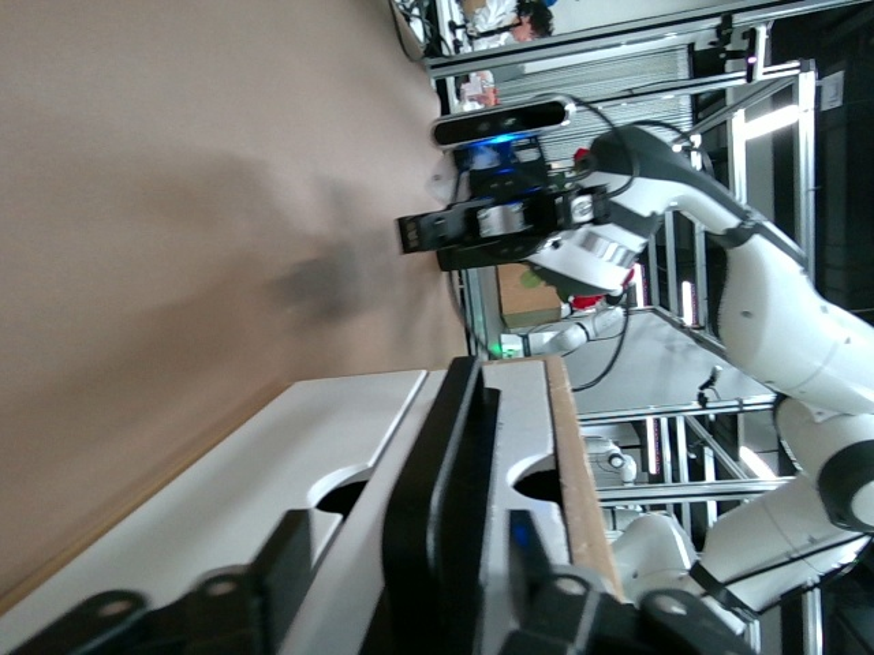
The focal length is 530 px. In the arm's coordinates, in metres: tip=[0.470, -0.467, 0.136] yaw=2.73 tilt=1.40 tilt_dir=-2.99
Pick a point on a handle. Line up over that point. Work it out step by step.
Handle: at (437, 519)
Going straight down, the gripper lands at: (22, 548)
Error right in the picture ~ -0.028 m (measured in the arm's xy plane; from this camera angle, the point appears right of the landing spot)
Error up in the picture ~ 0.000 m
Picture right, in the arm's axes = (cos(yaw), sin(yaw)) = (cos(2.73), sin(2.73)) = (-0.916, 0.400)
Picture up, in the arm's axes = (-sin(yaw), cos(yaw)) = (-0.400, -0.916)
Move = error right * picture right + error up * picture up = -0.028 * (-0.916, 0.400) + 0.000 * (-0.400, -0.916) = (0.026, -0.011) m
New position = tip + move = (0.470, -0.467) + (0.026, -0.011) = (0.496, -0.478) m
Length of the move = sqrt(0.026**2 + (-0.011)**2) = 0.028 m
Lined up before the move (within 0.02 m)? 0.028 >= 0.02, so no
